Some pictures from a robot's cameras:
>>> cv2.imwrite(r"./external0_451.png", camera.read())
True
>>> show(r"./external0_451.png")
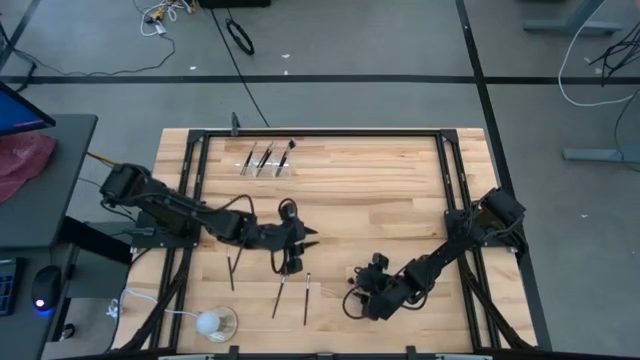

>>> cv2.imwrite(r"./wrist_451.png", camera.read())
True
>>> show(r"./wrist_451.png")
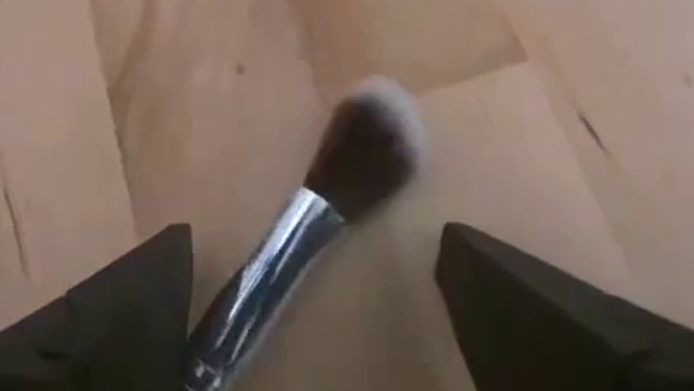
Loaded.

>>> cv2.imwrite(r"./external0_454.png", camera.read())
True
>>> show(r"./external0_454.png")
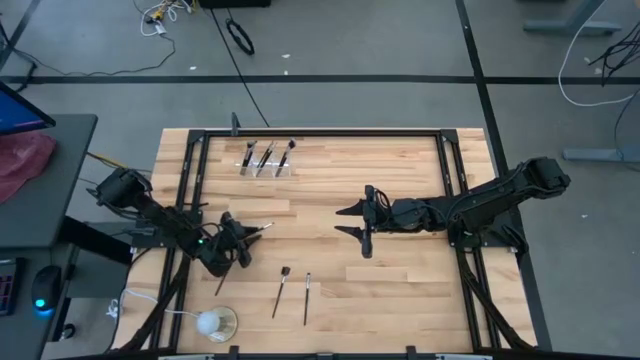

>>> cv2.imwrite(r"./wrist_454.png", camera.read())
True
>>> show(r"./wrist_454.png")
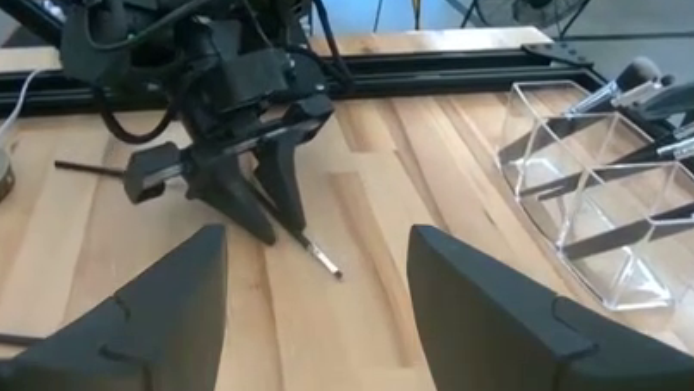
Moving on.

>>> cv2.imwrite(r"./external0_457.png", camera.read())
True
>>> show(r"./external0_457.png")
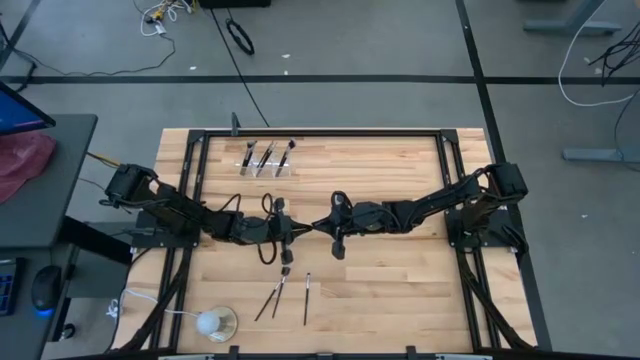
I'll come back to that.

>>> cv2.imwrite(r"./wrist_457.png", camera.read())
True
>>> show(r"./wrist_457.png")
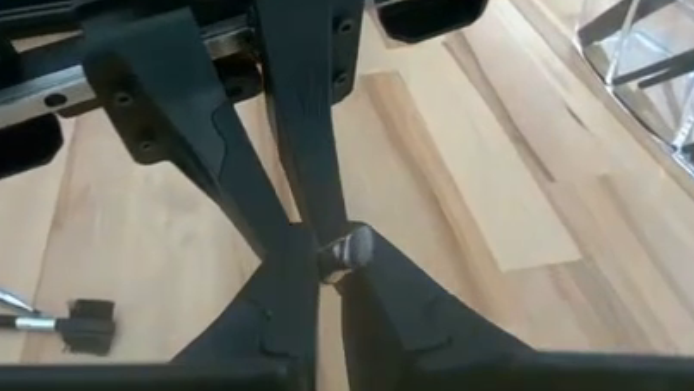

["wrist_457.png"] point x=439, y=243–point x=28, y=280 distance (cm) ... 21.4
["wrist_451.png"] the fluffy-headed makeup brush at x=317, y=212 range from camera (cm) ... 10.7
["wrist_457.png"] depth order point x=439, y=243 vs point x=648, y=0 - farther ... point x=648, y=0
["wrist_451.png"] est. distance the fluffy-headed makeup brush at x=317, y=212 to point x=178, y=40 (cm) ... 5.1
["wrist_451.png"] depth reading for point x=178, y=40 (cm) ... 11.9
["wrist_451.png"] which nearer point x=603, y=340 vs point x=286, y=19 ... point x=603, y=340
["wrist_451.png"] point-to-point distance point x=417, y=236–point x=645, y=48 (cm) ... 6.3
